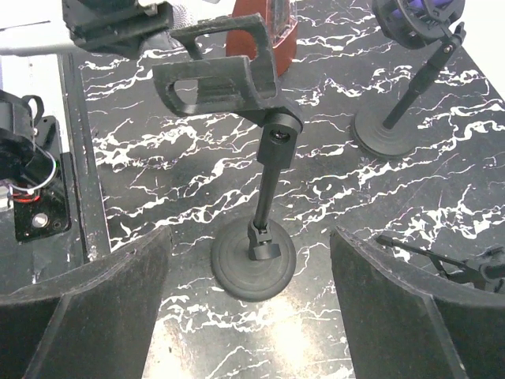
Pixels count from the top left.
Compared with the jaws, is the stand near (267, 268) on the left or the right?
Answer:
right
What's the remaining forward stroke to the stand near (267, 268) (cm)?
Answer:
11.2
